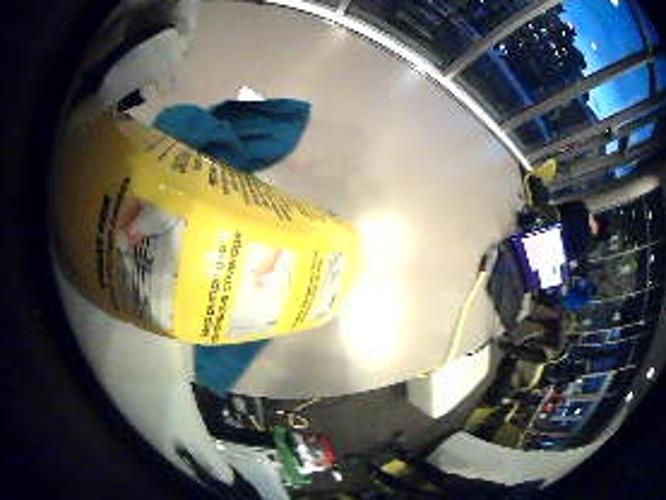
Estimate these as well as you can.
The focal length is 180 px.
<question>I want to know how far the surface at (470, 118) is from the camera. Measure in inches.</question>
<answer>Maybe 21.0 inches.</answer>
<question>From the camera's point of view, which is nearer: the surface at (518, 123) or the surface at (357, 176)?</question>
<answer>The surface at (357, 176).</answer>
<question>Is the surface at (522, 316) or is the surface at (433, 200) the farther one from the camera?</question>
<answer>My answer is the surface at (522, 316).</answer>
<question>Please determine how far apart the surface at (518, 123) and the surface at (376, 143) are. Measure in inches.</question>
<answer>Somewhere around 115.2 inches.</answer>
